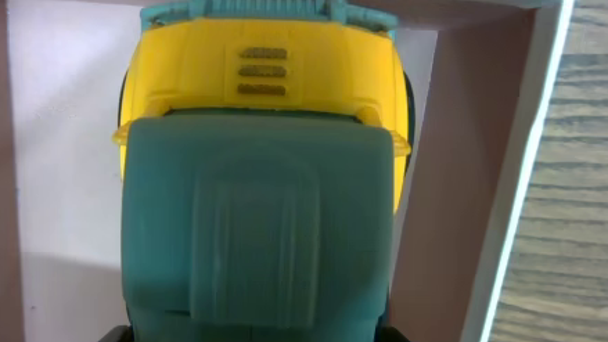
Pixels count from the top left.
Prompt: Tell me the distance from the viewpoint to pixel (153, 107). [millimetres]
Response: around 76 mm

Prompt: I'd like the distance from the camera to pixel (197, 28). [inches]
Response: around 3.0 in

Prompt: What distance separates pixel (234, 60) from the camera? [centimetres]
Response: around 7.6 cm

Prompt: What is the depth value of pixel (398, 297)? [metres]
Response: around 0.204 m

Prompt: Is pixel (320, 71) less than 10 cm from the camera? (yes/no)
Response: yes

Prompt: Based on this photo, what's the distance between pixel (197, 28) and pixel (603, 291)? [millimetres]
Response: around 230 mm

